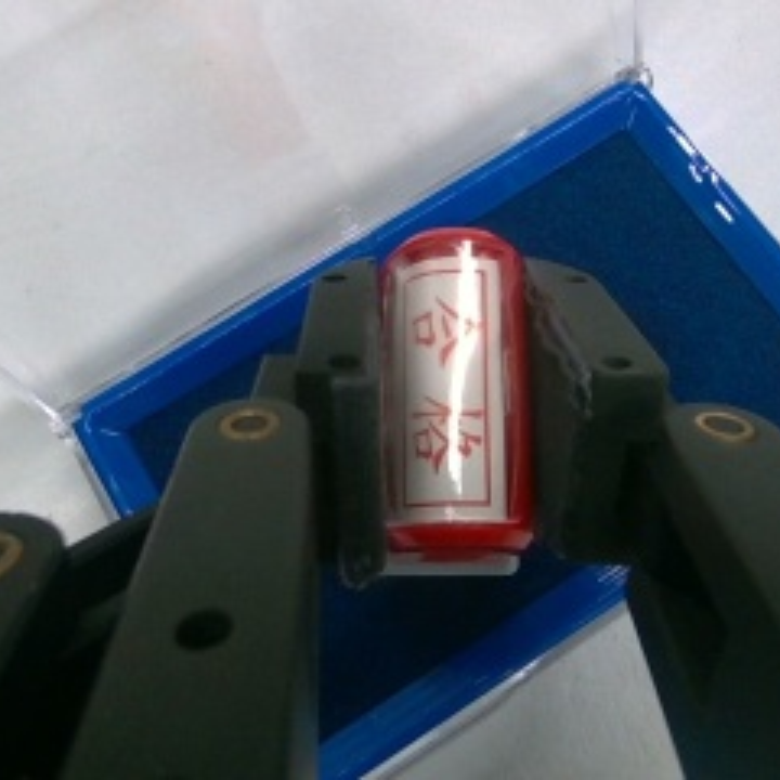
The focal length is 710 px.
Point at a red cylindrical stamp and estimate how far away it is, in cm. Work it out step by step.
Position in the image: (459, 479)
Opposite edges: (447, 228), (462, 559)
Apparent span = sqrt((462 - 447)^2 + (559 - 228)^2) = 331 px
Real span: about 4.9 cm
Depth = focal length * real span / apparent span = 710 * 4.9 / 331 = 10.5 cm
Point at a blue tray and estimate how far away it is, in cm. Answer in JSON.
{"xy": [602, 196], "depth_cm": 14.1}
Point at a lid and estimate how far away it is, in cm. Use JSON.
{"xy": [76, 164], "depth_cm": 16.7}
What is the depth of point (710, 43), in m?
0.164
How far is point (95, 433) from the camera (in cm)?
13.2
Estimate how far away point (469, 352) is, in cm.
10.2
